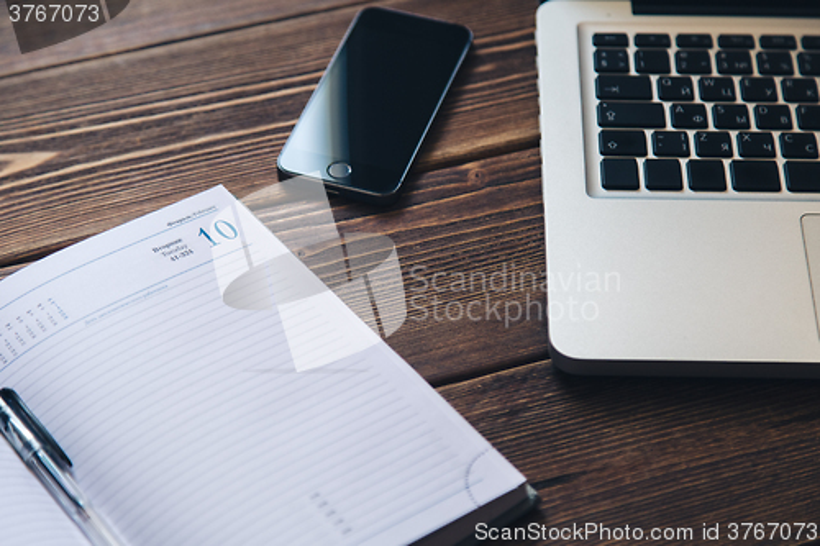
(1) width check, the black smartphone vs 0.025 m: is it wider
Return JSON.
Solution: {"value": true}
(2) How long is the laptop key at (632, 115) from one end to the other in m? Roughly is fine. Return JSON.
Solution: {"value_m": 0.03}
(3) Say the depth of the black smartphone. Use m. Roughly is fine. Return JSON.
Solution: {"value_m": 0.45}
